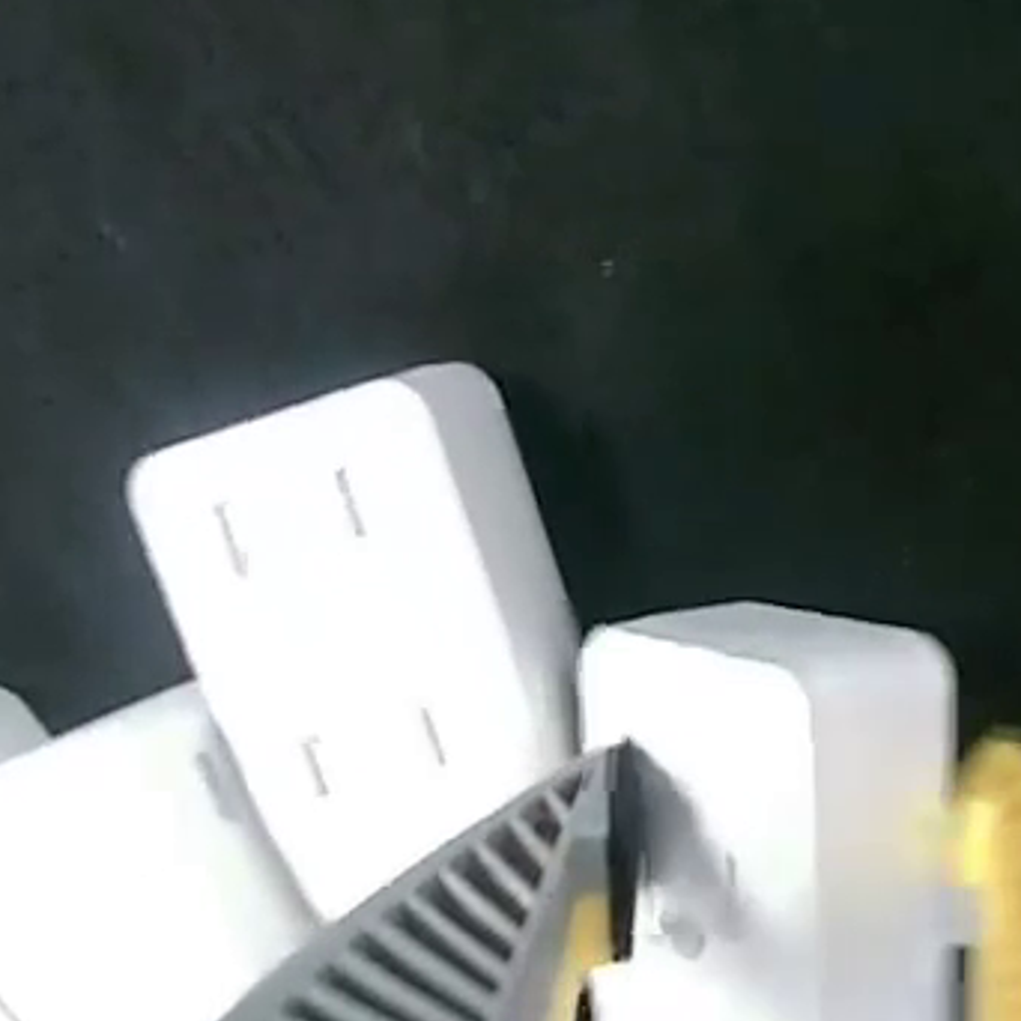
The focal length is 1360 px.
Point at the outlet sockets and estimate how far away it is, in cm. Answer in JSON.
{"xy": [338, 601], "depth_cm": 12.2}
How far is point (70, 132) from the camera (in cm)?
12.7
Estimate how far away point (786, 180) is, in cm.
11.9
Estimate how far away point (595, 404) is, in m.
0.126
